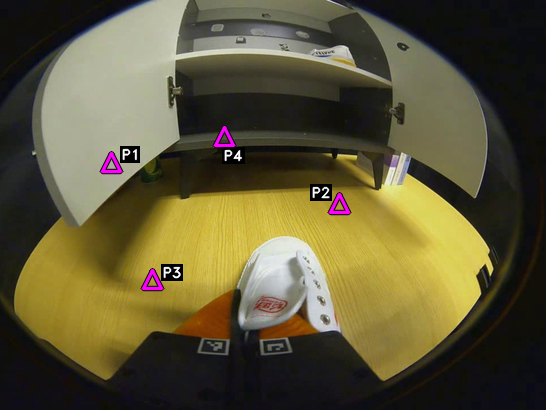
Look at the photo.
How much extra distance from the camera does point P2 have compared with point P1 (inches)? 10.6 inches
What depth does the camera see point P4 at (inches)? 11.6 inches
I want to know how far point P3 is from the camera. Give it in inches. 7.3 inches
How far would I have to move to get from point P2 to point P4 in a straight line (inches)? 10.9 inches
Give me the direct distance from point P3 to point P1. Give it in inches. 7.0 inches
